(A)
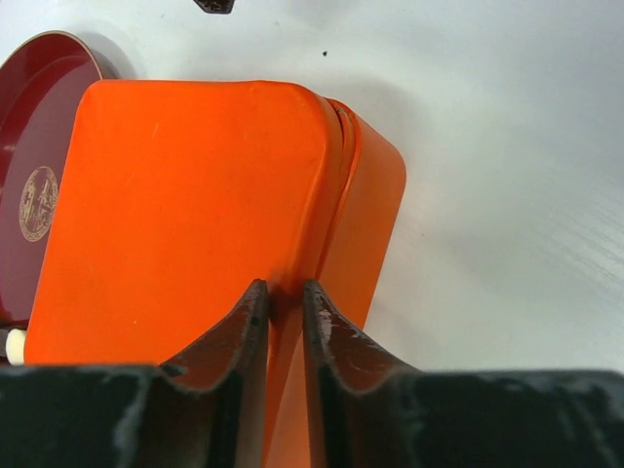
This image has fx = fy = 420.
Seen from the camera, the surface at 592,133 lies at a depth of 0.16 m.
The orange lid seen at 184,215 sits 0.17 m from the camera.
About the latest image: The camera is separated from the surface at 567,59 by 0.17 m.
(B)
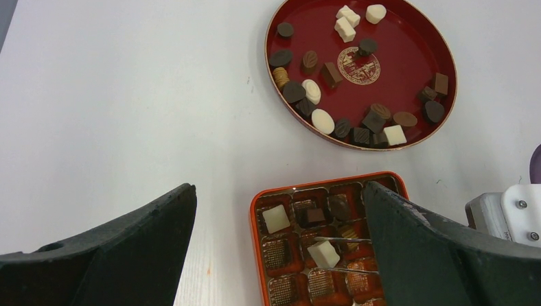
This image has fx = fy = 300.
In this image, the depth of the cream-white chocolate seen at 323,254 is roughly 0.34 m.
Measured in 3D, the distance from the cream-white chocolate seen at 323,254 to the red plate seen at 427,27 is 0.41 m.
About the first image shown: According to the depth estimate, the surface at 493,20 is 0.19 m from the camera.
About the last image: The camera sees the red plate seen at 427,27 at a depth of 0.48 m.
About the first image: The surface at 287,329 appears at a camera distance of 0.14 m.
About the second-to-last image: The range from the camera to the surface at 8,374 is 0.03 m.
